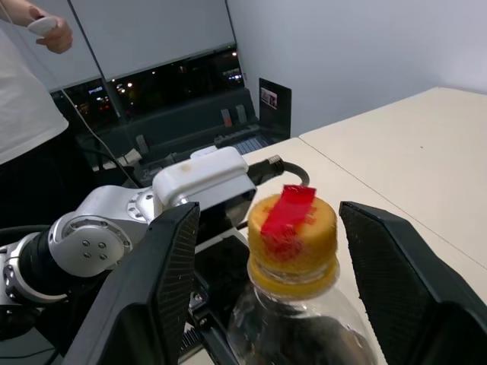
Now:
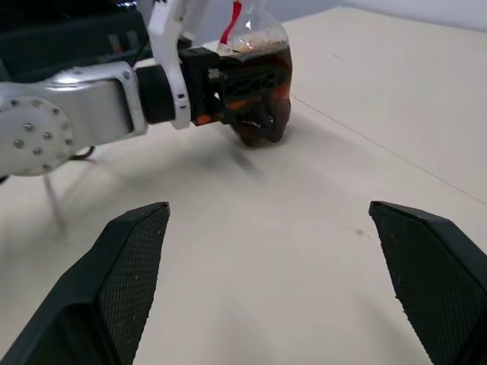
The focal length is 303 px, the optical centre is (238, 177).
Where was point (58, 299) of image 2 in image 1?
on the gripper
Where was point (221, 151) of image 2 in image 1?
hidden
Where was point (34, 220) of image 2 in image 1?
hidden
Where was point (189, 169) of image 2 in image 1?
hidden
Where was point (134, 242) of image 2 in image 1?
on the gripper
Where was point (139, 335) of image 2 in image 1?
on the gripper
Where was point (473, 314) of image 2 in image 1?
on the gripper
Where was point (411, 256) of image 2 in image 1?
on the gripper
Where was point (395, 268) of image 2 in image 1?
on the gripper
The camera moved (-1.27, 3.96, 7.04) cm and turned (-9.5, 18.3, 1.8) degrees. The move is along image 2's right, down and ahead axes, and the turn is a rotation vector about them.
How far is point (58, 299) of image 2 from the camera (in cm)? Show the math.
In image 1: it moves with the camera, so can't triangulate
Depth by eye ≈ 5.6 cm
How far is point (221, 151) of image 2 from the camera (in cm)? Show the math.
In image 1: hidden, so can't triangulate
Depth by eye ≈ 34.7 cm
